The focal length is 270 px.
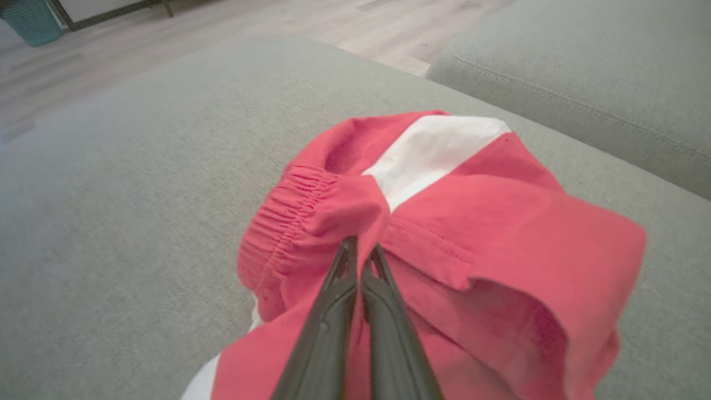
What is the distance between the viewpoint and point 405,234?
0.12 meters

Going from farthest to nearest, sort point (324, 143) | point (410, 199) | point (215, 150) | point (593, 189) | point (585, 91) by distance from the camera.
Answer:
point (585, 91) > point (215, 150) > point (593, 189) > point (324, 143) > point (410, 199)

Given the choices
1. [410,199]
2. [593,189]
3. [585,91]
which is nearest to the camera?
[410,199]

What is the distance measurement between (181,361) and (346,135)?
15.8cm

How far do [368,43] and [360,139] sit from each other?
1352 millimetres

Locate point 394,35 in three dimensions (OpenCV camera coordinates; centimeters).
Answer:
(18.9, -91.5, 132.3)

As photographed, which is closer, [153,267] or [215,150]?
[153,267]

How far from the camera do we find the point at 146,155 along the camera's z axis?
0.24 metres

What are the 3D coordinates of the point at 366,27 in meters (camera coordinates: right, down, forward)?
(0.057, -1.005, 1.393)

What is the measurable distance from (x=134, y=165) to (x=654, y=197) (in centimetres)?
41.8

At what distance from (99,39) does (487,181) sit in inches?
88.94

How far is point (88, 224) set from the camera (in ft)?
0.65

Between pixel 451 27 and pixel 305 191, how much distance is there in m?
1.66

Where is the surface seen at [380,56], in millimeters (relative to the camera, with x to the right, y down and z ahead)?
(108, -721, 1179)

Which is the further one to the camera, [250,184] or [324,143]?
[250,184]

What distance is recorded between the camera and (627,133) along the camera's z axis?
0.33 m

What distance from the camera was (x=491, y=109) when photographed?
27.8 cm

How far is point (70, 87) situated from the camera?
115.4 centimetres

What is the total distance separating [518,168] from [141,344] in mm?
234

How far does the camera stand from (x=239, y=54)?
387 mm

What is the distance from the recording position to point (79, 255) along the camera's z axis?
0.18m

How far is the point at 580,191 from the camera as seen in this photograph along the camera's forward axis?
195mm
